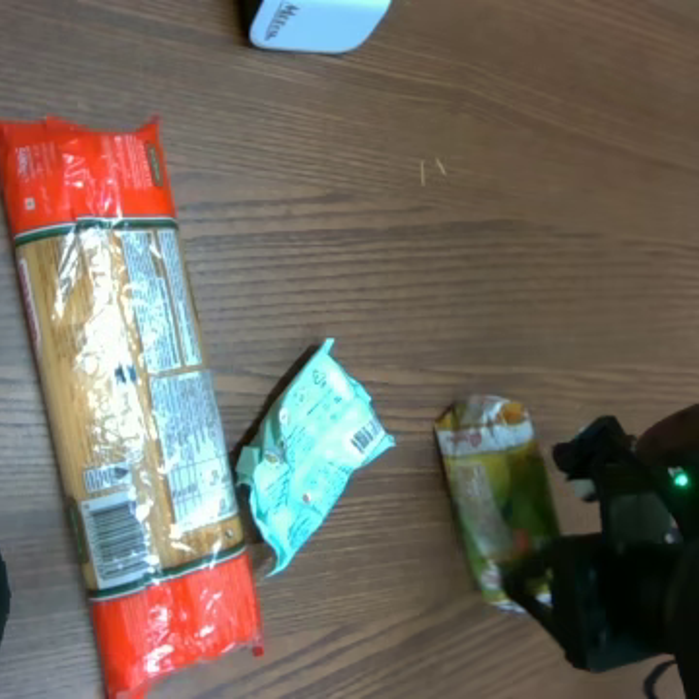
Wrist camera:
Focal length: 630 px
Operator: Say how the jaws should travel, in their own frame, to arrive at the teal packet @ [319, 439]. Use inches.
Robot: left by 0.2 inches; down by 5.5 inches; forward by 9.5 inches
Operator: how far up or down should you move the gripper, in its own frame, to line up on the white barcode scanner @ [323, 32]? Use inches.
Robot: up by 3.1 inches
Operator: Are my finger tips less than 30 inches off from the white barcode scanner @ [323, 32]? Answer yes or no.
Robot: yes
